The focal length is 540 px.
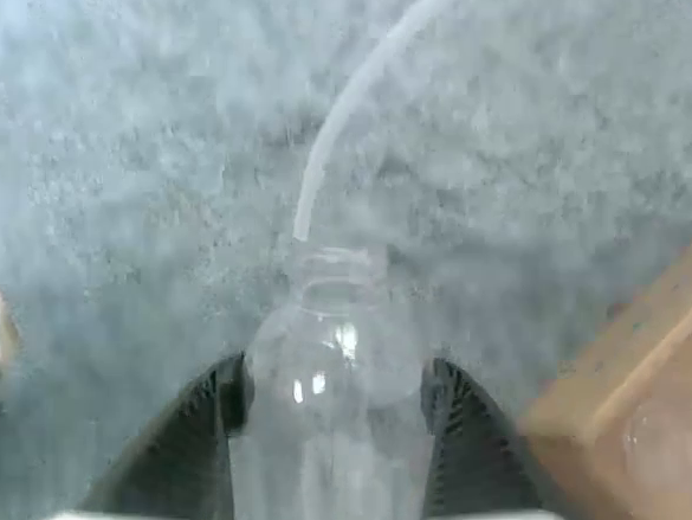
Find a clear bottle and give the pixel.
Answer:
[330,371]

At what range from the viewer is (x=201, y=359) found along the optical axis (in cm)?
20.0

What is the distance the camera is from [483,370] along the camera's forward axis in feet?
0.700

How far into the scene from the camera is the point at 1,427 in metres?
0.187

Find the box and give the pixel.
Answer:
(632, 384)

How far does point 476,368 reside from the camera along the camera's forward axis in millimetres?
213
